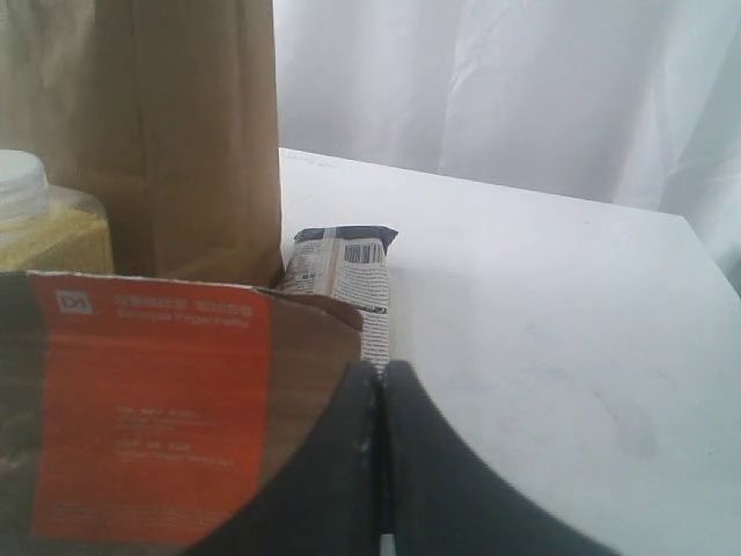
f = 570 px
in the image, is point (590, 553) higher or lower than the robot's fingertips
lower
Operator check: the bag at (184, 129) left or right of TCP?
left
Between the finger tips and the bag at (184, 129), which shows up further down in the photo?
the finger tips
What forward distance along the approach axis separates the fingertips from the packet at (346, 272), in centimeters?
roughly 32.2 cm
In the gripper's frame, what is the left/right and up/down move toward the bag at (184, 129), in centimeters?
left 10.4 cm; up 2.5 cm
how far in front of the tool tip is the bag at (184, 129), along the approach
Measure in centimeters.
roughly 23.1 cm
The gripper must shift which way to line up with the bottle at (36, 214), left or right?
left
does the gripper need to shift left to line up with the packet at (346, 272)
yes
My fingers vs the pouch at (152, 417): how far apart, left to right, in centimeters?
left 6.4 cm
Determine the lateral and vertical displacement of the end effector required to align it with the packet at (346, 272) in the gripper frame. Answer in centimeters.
left 1.6 cm; down 10.1 cm
